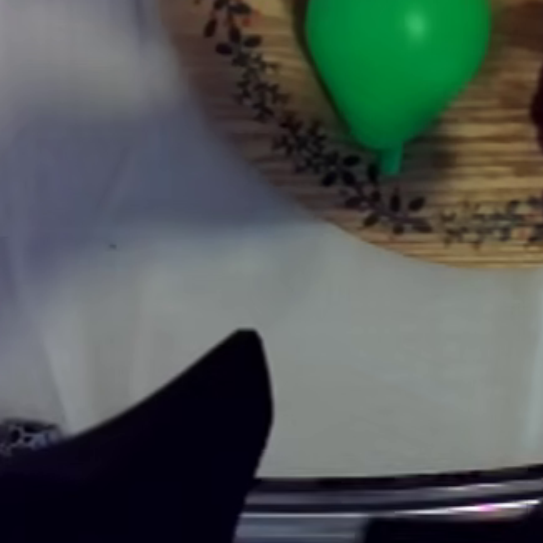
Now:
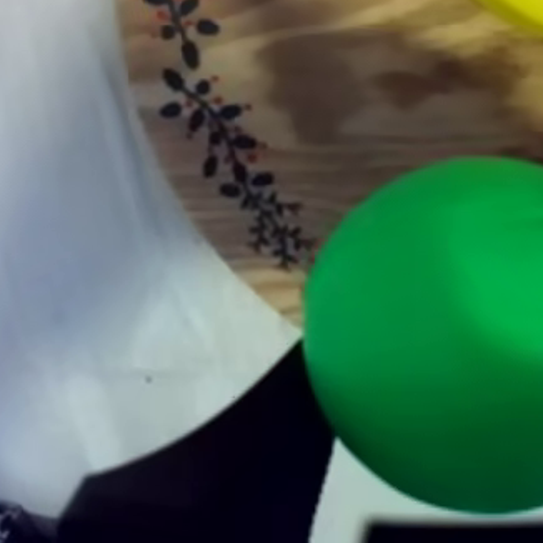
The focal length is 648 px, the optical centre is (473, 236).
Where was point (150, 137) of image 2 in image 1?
[163, 1]
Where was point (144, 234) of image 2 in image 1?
[139, 89]
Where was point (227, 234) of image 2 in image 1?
[216, 86]
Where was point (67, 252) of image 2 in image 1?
[65, 106]
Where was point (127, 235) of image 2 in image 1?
[124, 90]
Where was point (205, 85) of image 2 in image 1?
out of view
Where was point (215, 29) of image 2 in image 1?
out of view
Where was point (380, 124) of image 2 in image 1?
hidden
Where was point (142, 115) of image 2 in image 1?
out of view
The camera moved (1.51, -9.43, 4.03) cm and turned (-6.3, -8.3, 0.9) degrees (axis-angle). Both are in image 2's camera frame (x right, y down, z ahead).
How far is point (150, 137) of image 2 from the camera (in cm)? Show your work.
Same point in image 1: (163, 1)
Lens distortion: too large to triangulate
Estimated depth ~ 21.3 cm
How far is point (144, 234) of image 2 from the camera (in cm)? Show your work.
Same point in image 1: (139, 89)
Lens distortion: too large to triangulate
Estimated depth ~ 23.3 cm
